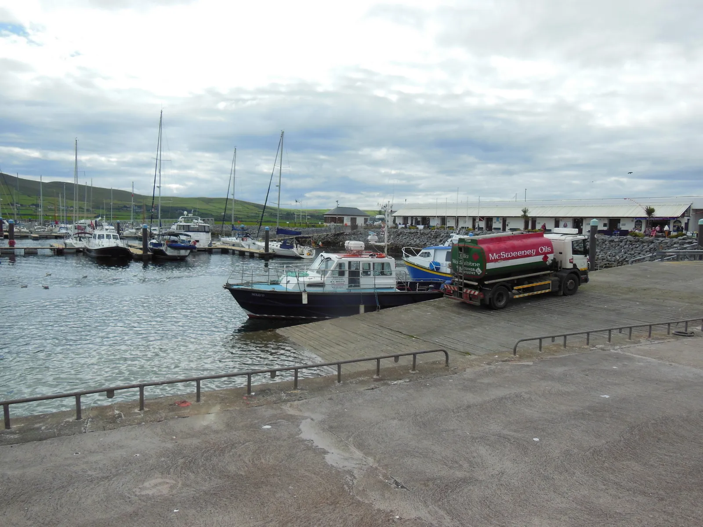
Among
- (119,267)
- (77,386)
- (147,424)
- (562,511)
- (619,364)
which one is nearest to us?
(562,511)

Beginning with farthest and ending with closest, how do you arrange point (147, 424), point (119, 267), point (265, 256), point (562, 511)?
point (265, 256)
point (119, 267)
point (147, 424)
point (562, 511)

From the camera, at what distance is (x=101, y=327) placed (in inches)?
899

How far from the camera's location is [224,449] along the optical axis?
6.89 m

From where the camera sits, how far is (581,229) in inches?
2608

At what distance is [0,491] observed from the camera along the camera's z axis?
565 cm

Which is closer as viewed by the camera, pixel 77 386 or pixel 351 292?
pixel 77 386

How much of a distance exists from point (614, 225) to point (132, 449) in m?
69.5

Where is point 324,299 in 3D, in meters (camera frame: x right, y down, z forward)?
(-1.21, 1.63, 22.70)

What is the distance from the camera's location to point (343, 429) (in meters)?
7.78

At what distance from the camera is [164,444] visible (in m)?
7.02

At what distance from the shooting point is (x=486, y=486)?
6047 mm

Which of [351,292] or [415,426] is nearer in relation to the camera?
[415,426]

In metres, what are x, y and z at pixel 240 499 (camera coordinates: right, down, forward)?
(-1.25, 2.67, 5.62)

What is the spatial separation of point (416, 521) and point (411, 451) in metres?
1.72

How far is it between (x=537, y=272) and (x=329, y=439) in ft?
55.4

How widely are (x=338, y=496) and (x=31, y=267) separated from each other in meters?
52.7

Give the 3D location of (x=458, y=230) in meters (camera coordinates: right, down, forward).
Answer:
(11.09, -3.41, 51.81)

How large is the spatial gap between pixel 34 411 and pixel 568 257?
2108cm

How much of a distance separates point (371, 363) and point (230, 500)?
31.3ft

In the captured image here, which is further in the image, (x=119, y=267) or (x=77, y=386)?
(x=119, y=267)

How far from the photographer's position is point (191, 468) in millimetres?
6309

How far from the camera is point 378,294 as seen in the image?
75.5 feet
